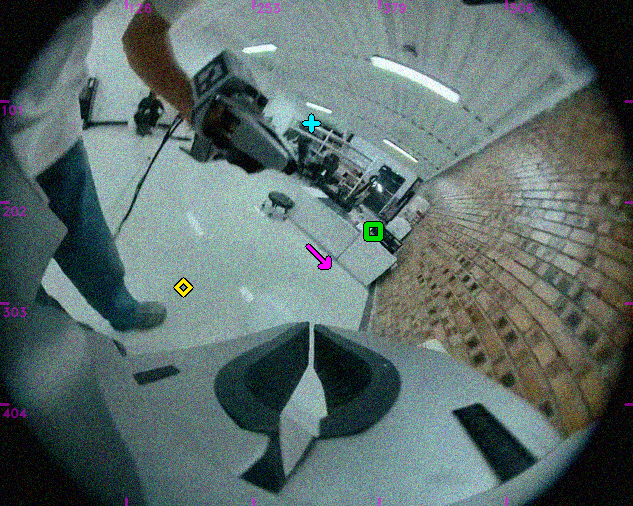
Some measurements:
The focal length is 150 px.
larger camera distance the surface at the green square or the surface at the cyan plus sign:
The surface at the cyan plus sign
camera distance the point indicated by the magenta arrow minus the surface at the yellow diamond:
1.0 m
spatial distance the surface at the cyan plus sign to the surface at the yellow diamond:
6.5 m
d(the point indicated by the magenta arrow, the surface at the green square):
0.6 m
